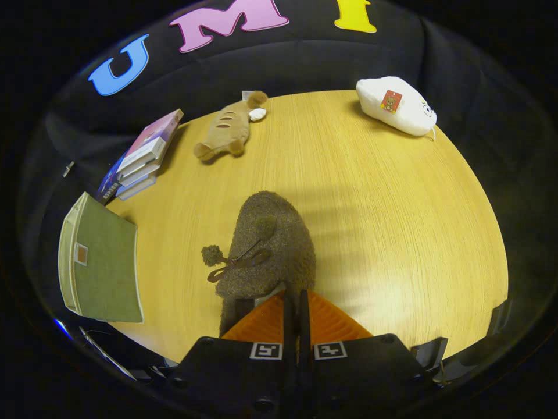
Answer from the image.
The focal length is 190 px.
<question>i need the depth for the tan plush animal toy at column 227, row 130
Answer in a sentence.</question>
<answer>Its depth is about 0.367 meters.</answer>
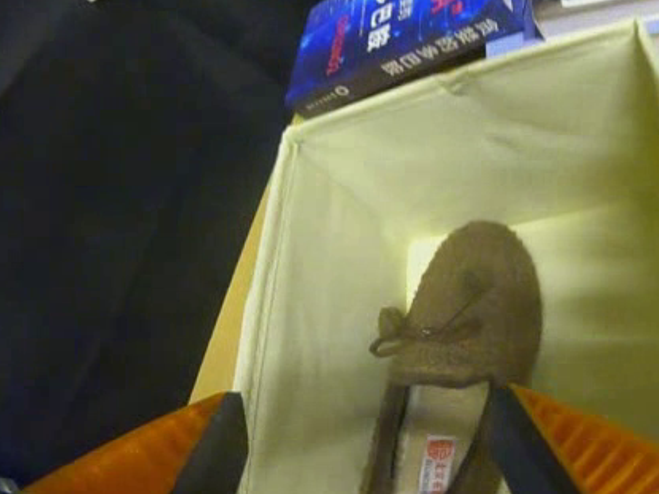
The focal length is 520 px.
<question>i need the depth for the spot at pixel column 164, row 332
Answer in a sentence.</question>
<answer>Its depth is about 0.890 meters.</answer>
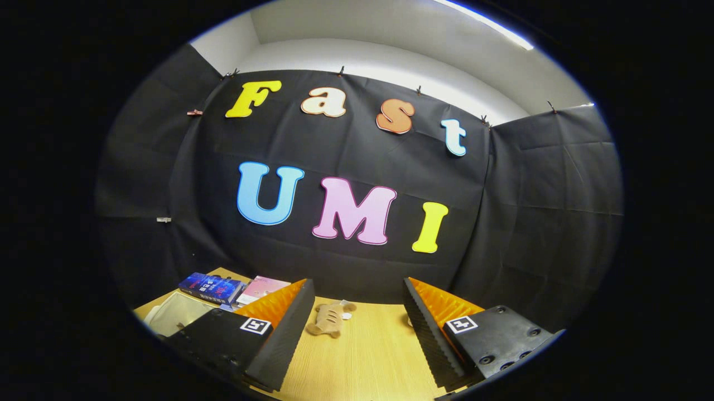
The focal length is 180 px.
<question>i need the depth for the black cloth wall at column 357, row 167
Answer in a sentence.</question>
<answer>Its depth is about 0.851 meters.</answer>
